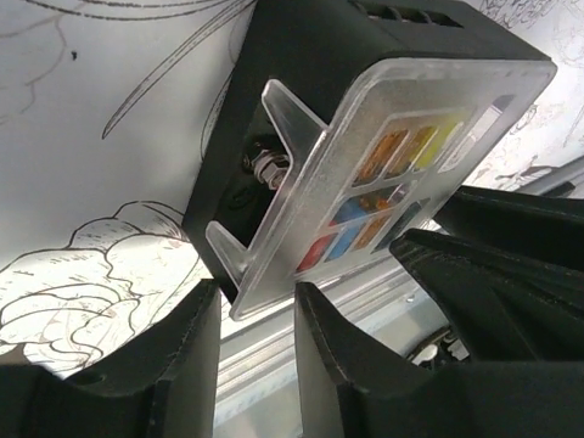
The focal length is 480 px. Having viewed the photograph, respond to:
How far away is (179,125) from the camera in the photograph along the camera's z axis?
11.8 centimetres

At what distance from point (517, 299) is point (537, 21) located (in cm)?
12.1

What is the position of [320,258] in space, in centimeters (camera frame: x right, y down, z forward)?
(0.8, 1.2, 14.2)

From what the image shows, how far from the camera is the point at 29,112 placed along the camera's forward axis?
3.56 inches

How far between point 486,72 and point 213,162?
70mm

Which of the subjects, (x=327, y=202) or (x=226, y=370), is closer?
(x=327, y=202)

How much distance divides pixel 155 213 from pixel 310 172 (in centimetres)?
5.7

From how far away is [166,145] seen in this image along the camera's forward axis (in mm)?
120

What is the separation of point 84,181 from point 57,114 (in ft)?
0.071

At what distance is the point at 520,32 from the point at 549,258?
0.303 feet

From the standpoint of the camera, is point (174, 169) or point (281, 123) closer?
point (281, 123)

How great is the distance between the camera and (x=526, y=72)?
4.97 inches

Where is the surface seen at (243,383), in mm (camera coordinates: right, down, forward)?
(-34, 117, 332)

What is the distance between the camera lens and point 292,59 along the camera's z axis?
0.331 ft

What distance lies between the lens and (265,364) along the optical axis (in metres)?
0.333

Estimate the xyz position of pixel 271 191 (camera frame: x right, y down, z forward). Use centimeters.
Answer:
(-0.6, -0.7, 12.8)

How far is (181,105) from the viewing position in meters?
0.114

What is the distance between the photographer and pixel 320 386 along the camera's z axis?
0.268ft

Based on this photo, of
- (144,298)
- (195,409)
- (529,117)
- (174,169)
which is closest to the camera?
(195,409)

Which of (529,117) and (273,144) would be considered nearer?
(273,144)

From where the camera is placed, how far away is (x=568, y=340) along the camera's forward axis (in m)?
0.135

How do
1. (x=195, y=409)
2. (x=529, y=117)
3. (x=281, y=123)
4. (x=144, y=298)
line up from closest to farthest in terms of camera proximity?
(x=195, y=409), (x=281, y=123), (x=144, y=298), (x=529, y=117)

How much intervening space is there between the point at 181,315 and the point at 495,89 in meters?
0.095
